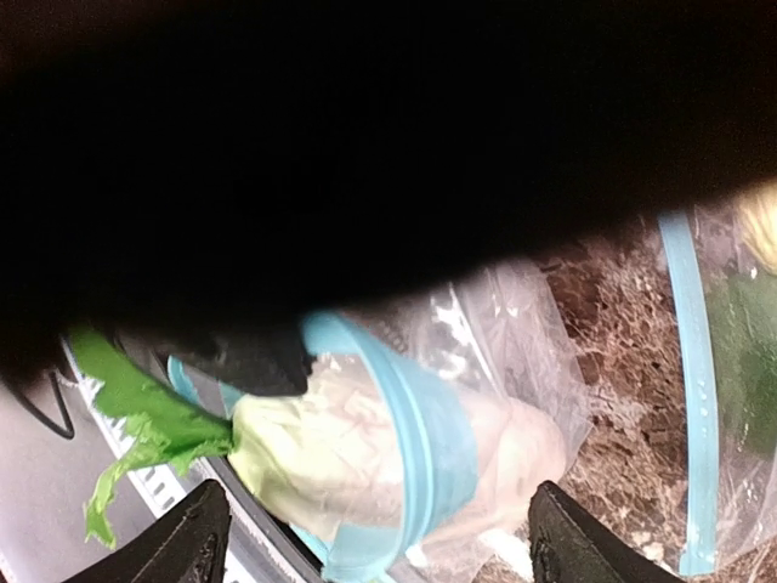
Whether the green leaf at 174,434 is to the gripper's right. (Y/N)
N
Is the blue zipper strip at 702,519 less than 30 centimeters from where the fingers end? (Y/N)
Y
